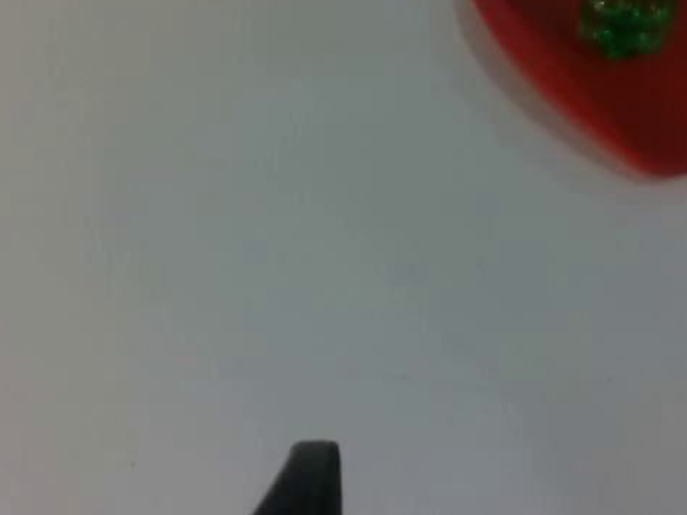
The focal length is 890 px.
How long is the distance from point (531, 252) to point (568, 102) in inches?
4.52

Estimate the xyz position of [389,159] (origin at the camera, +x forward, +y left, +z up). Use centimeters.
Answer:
(56.1, -2.9, 6.2)

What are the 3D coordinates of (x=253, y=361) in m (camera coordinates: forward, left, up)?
(0.466, 0.047, -0.054)

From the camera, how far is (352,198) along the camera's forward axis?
54.0 cm

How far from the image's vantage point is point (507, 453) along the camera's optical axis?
0.426 meters

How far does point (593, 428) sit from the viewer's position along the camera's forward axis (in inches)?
17.03

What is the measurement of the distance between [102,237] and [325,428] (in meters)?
0.185

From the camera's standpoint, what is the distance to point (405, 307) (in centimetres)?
48.4

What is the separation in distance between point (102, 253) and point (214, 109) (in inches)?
5.33

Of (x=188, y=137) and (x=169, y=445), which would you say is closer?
(x=169, y=445)

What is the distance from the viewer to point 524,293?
1.600 ft

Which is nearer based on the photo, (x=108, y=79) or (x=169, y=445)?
(x=169, y=445)

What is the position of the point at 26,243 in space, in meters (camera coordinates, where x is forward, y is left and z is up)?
(0.526, 0.183, 0.008)

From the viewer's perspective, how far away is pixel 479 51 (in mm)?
629

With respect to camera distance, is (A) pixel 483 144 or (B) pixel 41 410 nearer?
(B) pixel 41 410

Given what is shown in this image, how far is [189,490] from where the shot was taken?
42.0 centimetres

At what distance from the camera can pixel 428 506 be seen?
0.410 meters

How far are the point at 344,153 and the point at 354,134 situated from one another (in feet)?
0.063

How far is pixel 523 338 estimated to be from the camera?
0.468m

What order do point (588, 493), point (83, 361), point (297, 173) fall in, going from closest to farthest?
point (588, 493) < point (83, 361) < point (297, 173)

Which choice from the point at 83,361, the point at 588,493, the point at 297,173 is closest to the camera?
the point at 588,493

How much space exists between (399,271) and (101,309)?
0.542 ft

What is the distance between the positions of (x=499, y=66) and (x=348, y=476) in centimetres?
32.4
